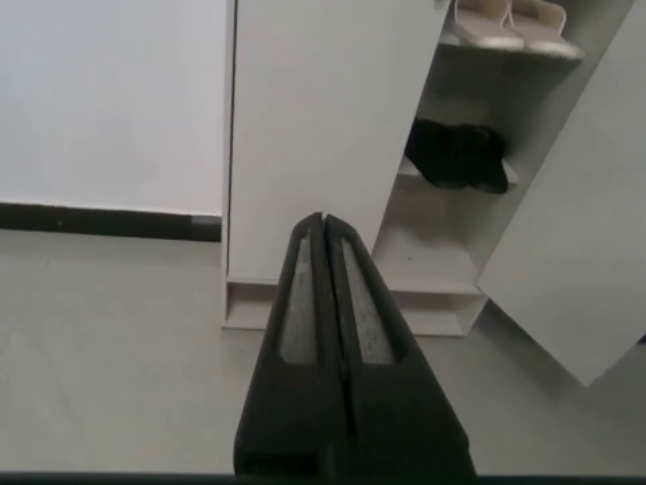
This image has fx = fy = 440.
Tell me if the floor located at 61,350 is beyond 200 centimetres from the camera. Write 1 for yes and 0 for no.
0

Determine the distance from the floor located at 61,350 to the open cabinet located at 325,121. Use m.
0.712 metres.

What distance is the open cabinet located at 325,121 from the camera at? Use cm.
67.8 centimetres.

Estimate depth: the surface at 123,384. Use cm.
84.3 centimetres.

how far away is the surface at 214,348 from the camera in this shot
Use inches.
37.2 inches.

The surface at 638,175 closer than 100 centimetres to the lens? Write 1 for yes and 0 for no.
1

